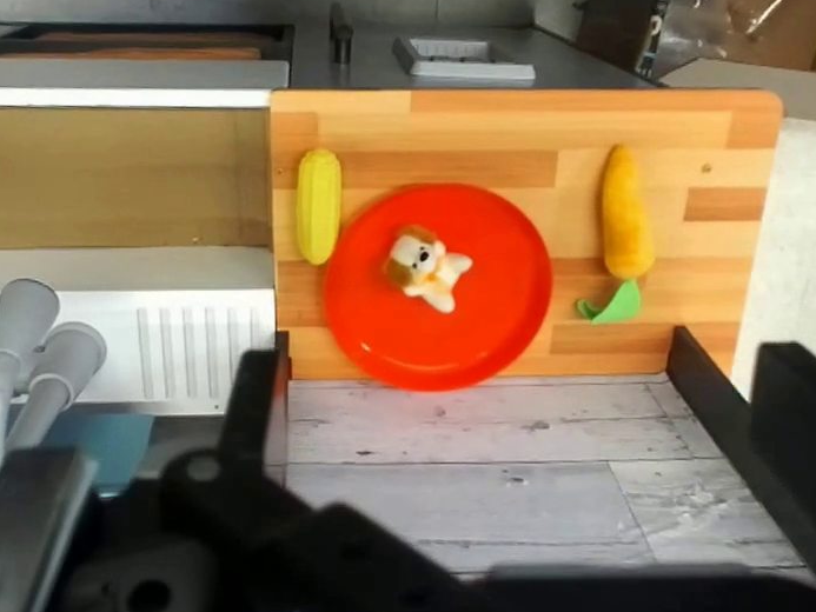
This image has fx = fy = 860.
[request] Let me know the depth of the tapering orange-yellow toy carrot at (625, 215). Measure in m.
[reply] Somewhere near 0.64 metres.
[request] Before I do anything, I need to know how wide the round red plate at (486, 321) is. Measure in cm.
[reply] I'd estimate 18 centimetres.
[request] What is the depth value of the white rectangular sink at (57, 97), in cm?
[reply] 66 centimetres.
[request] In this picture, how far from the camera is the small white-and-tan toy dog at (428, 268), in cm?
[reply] Roughly 62 centimetres.
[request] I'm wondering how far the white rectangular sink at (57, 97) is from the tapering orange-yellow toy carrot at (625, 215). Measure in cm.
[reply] It comes to 44 centimetres.
